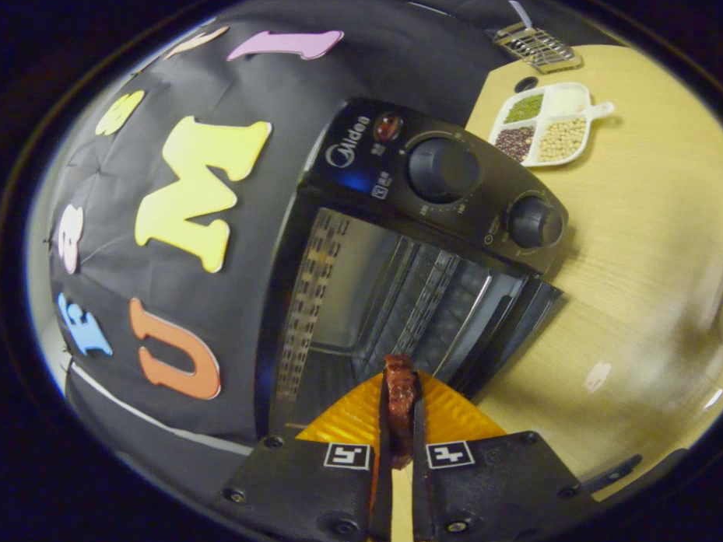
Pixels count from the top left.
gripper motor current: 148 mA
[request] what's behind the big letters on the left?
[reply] they're on a plain black backdrop that looks a bit wrinkled.
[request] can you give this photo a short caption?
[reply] gripper holding food by a toaster oven
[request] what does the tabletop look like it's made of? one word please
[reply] wood
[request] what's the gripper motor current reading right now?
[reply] 148 mA
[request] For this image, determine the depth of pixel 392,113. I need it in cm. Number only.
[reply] 9.6
